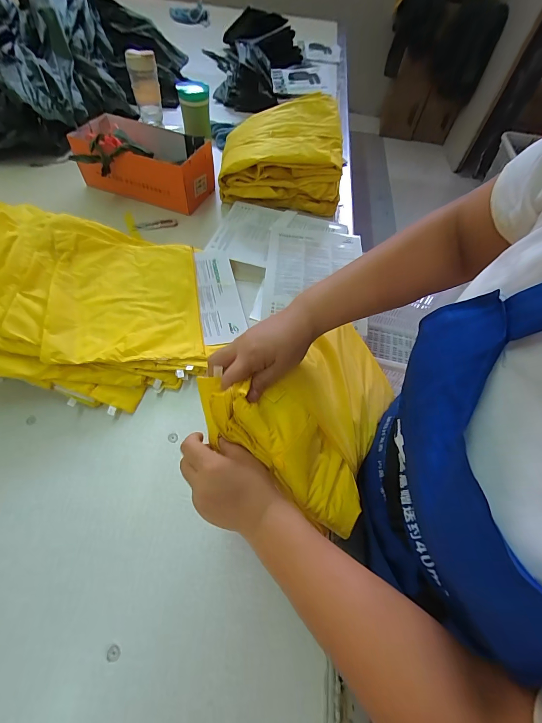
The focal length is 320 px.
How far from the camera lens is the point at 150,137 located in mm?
789

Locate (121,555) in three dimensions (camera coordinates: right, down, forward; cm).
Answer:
(-18.8, 24.5, 40.4)

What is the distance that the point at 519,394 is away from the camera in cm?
18.1

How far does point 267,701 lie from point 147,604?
165mm

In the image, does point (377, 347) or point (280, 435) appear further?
point (377, 347)

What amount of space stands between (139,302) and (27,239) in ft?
0.665

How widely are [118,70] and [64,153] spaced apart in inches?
19.84

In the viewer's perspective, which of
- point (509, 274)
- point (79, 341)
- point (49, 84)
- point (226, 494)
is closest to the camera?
point (509, 274)

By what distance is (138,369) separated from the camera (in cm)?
51.7

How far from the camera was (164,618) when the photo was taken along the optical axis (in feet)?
1.229

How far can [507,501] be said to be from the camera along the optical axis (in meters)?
0.164

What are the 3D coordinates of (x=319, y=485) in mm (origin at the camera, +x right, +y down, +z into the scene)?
(54, 136, 351)

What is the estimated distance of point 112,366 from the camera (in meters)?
0.509

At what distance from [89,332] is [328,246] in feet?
1.734

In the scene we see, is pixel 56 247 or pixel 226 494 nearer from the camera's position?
pixel 226 494

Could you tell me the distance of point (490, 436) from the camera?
0.601 feet

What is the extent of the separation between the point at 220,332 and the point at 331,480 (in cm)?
34.0

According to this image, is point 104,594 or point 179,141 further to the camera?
point 179,141

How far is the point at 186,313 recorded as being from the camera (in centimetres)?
59.0

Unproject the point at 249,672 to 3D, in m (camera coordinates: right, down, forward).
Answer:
(-0.024, 0.341, 0.351)

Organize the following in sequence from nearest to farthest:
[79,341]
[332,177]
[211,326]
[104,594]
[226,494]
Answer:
[226,494] → [104,594] → [79,341] → [211,326] → [332,177]

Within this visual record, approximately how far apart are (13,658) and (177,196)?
0.811 m

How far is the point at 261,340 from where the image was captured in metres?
0.355
